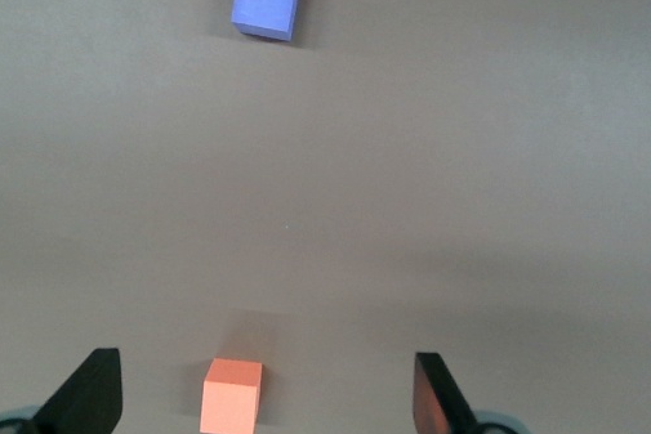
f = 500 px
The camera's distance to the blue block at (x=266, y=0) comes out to 51.0 centimetres.
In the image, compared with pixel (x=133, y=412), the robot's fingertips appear higher.
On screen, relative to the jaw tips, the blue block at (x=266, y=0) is higher.
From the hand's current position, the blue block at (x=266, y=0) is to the left.
